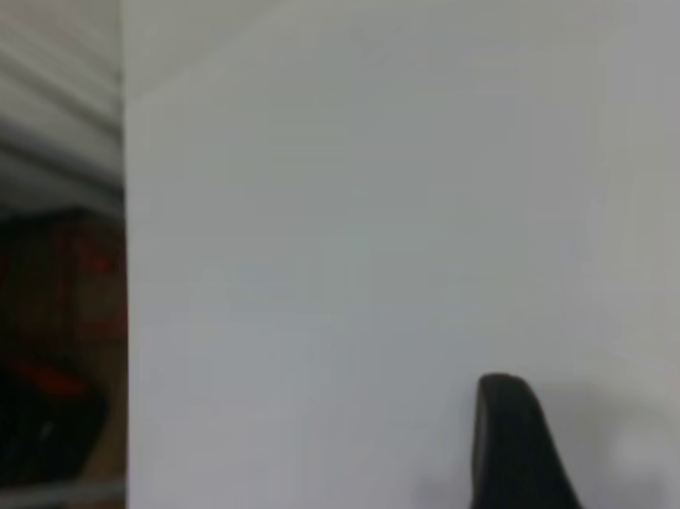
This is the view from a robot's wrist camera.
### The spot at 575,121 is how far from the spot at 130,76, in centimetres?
41.4 centimetres

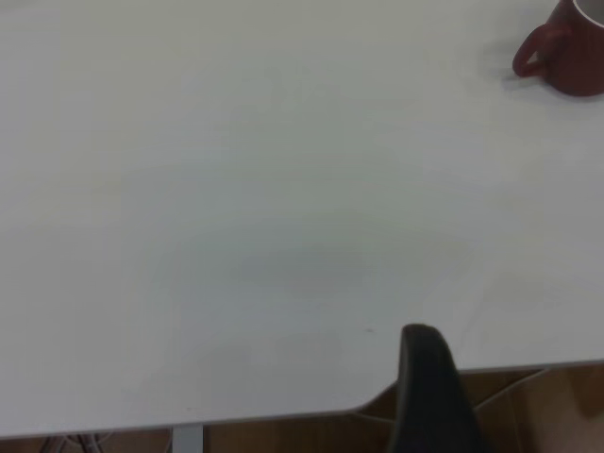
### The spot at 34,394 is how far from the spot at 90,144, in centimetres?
23.4 centimetres

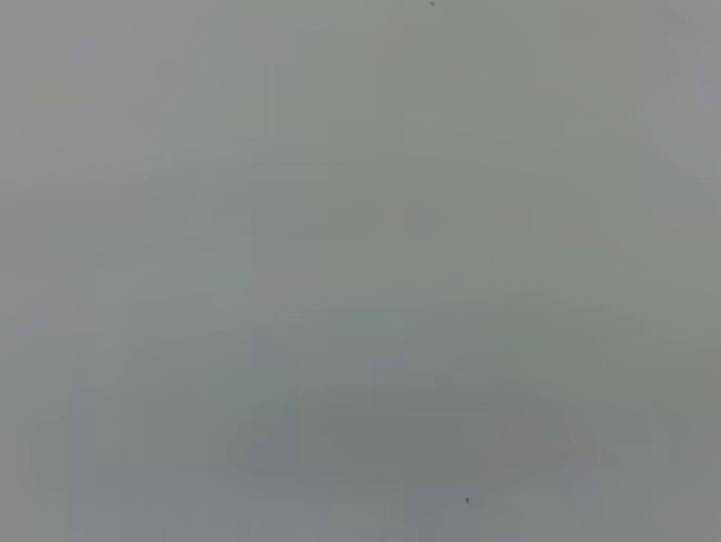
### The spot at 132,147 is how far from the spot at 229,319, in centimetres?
8.2 centimetres

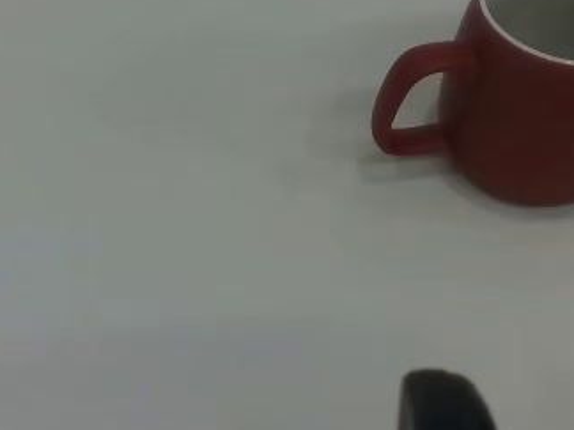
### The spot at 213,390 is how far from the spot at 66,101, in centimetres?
18.0 centimetres

